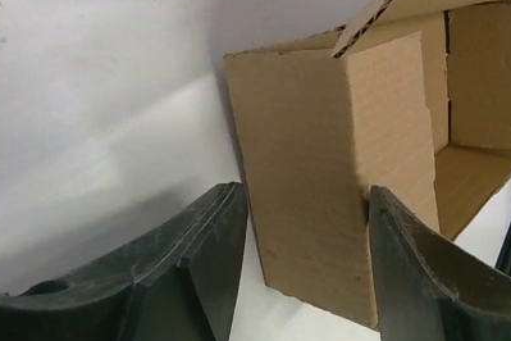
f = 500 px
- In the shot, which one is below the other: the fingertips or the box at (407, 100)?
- the fingertips
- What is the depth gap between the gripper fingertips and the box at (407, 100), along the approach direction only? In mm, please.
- 35 mm
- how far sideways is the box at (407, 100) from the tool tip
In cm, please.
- right: 3.3 cm
